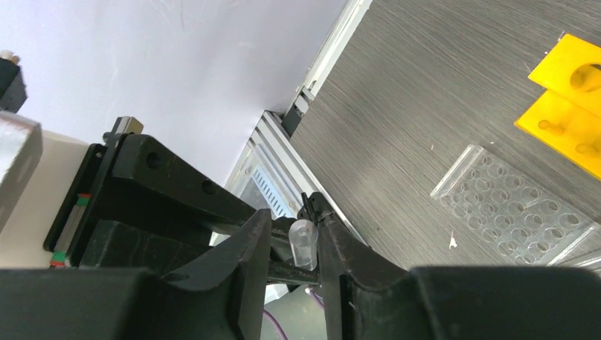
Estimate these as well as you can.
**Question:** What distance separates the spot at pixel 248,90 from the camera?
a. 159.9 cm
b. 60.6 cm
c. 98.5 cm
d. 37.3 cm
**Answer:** b.

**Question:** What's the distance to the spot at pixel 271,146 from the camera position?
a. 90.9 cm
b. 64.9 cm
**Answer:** b.

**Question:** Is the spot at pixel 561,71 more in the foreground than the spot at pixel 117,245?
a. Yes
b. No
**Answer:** b.

